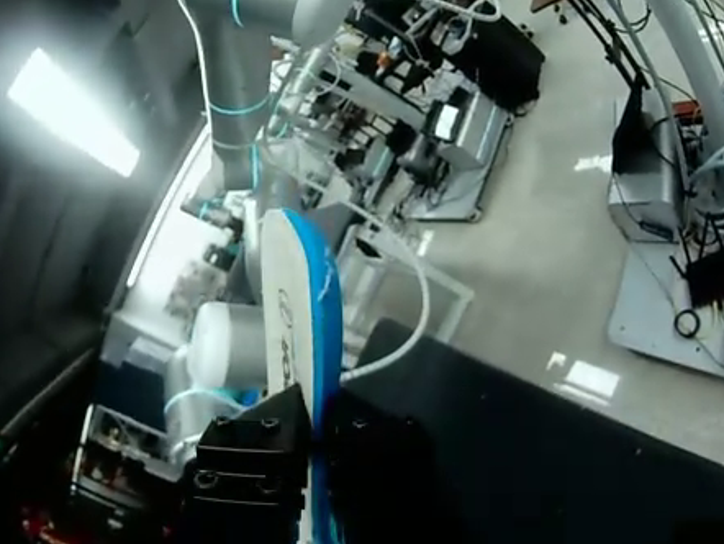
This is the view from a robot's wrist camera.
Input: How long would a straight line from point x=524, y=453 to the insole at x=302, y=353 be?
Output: Around 0.34 m.
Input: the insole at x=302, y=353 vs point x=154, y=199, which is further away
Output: Point x=154, y=199.
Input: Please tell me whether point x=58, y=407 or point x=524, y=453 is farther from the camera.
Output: Point x=58, y=407.
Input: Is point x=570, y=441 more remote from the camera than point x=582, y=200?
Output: No.
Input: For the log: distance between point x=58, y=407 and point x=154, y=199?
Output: Around 3.93 m.
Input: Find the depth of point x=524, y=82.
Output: Around 1.72 m.
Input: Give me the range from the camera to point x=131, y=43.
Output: Around 2.40 m.
